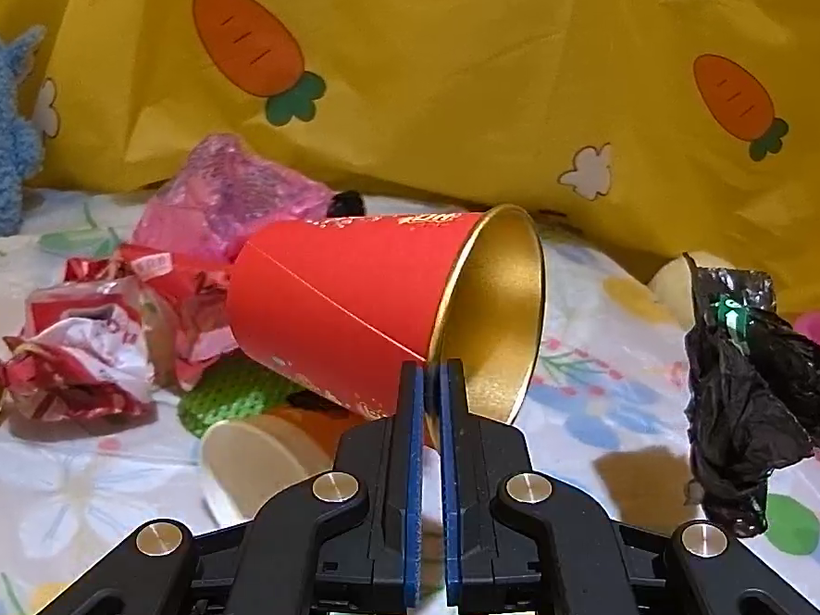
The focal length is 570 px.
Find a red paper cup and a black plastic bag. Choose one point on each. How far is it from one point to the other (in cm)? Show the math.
Red paper cup: pixel (332, 304), depth ≈ 14.6 cm
Black plastic bag: pixel (764, 387), depth ≈ 15.8 cm
Offset in the image plane ≈ 13.9 cm
Depth offset = 15.8 - 14.6 = 1.2 cm
Total distance = sqrt(offset in the image plane^2 + depth offset^2) = sqrt(13.9^2 + 1.2^2) = 14.0 cm
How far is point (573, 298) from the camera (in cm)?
49.1
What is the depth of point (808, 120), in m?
0.617
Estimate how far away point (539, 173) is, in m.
0.546
